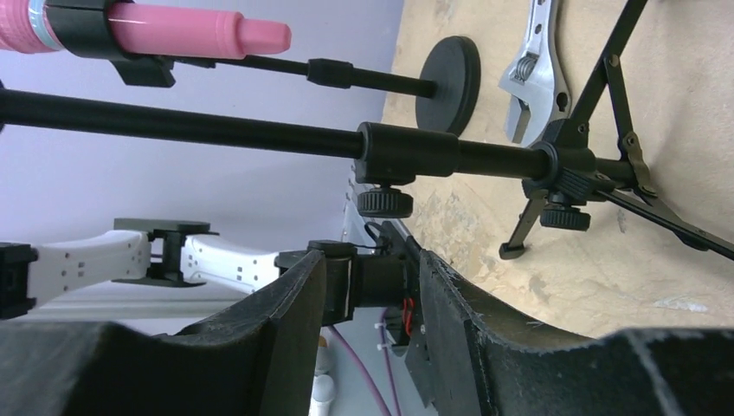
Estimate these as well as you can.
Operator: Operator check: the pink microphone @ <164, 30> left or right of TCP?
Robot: Left
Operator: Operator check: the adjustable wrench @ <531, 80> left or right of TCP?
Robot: Right
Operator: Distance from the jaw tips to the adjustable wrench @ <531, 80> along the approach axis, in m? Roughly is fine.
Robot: ~0.16 meters
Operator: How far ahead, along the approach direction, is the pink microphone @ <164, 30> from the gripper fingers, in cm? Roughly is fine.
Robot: ~19 centimeters
